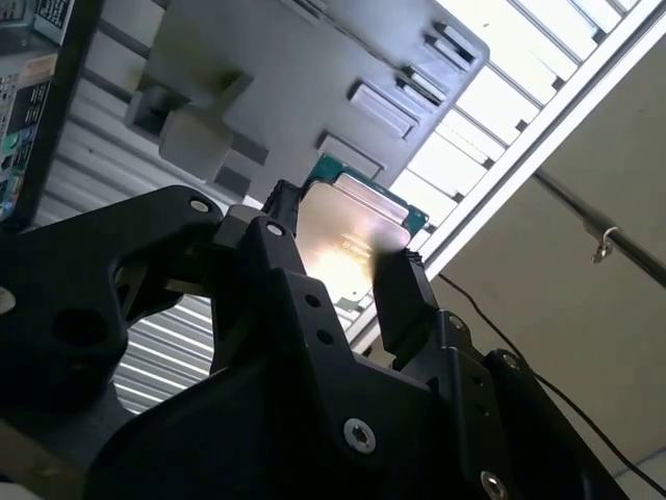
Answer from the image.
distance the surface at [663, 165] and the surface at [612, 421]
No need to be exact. 129 centimetres.
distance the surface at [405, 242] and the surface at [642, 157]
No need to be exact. 144 centimetres.
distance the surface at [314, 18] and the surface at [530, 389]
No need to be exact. 27 centimetres.
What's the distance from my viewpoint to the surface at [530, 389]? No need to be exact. 10 centimetres.
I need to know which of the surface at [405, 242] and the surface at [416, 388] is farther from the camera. The surface at [405, 242].
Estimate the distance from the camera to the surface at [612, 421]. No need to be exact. 190 centimetres.
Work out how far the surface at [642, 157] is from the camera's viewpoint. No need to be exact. 123 centimetres.
